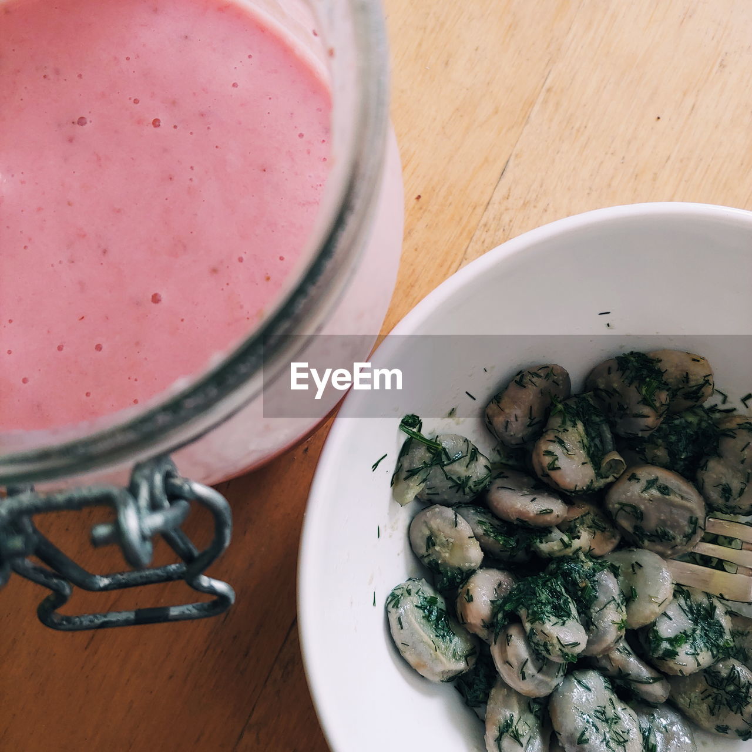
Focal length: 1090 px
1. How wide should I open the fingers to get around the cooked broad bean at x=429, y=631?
1.5 centimeters
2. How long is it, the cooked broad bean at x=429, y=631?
2.5 centimeters
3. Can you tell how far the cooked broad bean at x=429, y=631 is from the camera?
24.8 centimeters
